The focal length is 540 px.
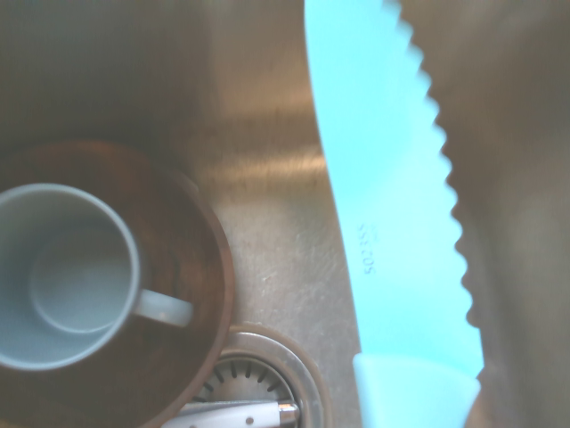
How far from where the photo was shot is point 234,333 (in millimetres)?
354

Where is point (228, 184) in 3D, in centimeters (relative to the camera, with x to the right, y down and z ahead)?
(-3.9, -2.2, 37.2)

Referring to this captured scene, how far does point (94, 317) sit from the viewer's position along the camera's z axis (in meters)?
0.334

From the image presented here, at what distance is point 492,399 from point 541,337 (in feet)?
0.253

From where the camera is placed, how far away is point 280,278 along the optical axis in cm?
36.1

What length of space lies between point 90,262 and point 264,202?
4.66 inches

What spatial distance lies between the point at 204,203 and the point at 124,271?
73mm

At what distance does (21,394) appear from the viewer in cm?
31.6

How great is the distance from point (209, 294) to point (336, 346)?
0.091 m

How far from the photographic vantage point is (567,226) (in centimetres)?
25.9

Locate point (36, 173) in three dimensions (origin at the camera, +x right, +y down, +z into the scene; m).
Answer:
(-0.150, -0.025, 0.328)

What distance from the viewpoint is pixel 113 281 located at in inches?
13.43

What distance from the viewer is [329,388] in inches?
13.81

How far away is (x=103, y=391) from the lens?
13.08 inches

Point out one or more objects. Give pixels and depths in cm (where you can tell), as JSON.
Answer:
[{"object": "round drain", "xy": [312, 380], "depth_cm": 35.0}, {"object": "white-handled utensil", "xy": [233, 415]}]
